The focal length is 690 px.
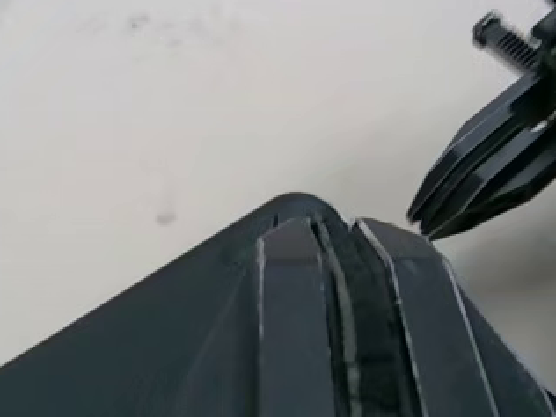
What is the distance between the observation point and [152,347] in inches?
6.09

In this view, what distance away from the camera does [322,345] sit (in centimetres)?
6.1

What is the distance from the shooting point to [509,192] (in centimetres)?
24.4

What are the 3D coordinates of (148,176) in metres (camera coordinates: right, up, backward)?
(-0.075, 0.017, -0.407)

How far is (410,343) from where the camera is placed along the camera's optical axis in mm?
63

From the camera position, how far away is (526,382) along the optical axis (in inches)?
2.44

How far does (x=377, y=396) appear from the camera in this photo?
0.060m

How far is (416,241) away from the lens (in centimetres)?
8.6

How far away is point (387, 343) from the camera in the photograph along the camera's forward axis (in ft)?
0.211

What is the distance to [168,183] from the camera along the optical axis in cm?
40.0

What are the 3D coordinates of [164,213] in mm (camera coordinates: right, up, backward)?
(-61, -3, -376)
